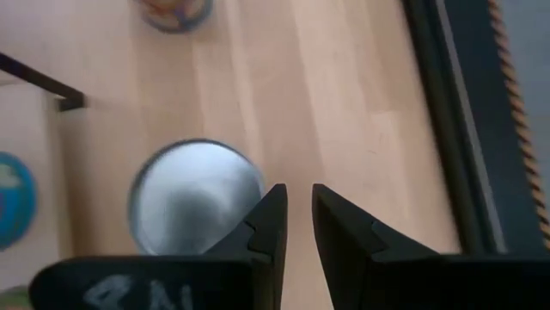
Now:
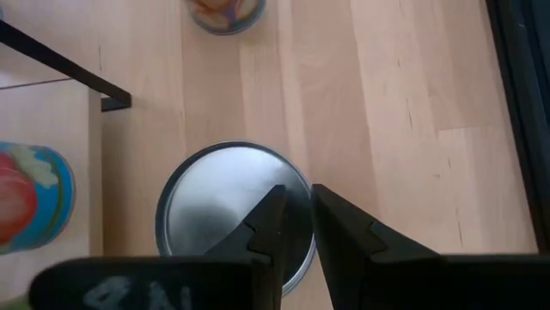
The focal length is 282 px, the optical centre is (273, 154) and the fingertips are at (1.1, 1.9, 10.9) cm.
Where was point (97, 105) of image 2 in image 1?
[52, 107]
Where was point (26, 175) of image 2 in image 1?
out of view
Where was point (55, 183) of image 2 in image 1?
[17, 185]
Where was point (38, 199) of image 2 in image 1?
[2, 201]
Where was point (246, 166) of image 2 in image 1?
[207, 161]
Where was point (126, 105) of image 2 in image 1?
[80, 105]
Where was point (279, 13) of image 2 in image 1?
[228, 11]
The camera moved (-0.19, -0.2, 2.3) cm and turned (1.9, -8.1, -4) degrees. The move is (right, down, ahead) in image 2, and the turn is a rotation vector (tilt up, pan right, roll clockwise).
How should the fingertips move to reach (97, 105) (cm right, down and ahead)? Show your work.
Match in image 1: (52, 107)
Lens distortion: small
Corrected for the turn = (52, 107) rotated by (-1.9, 8.1, 4) degrees = (114, 108)
Disparity in x = 114 - 97 = 17 px
Pixels from centre = 114 - 273 = -159 px
Depth = (focal length * move right - pixels from centre * move ahead) / disparity = (282 * (-0.19) - (-159) * 2.3) / 17 = (-53.58 - (-365.7)) / 17 = 312.12 / 17 = 18.4 cm
Right of the camera = (x - centre x) * depth / focal length = (97 - 273) * 18.4 / 282 = -11.5 cm
Down from the camera = (y - centre y) * depth / focal length = (105 - 154) * 18.4 / 282 = -3.2 cm
Offset = (right, down, depth) - fingertips = (-11.5, -3.2, 18.4) - (1.1, 1.9, 10.9) = (-12.6, -5.1, 7.5) cm
Between the fingers? no
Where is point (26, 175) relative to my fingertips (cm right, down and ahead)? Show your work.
Match in image 1: out of view, so can't triangulate
Depth by eye: about 14.9 cm
Right of the camera: about -13.3 cm
Down from the camera: about 1.1 cm
Offset = (right, down, depth) - fingertips = (-13.3, 1.1, 14.9) - (1.1, 1.9, 10.9) = (-14.4, -0.8, 4.0) cm
Between the fingers? no
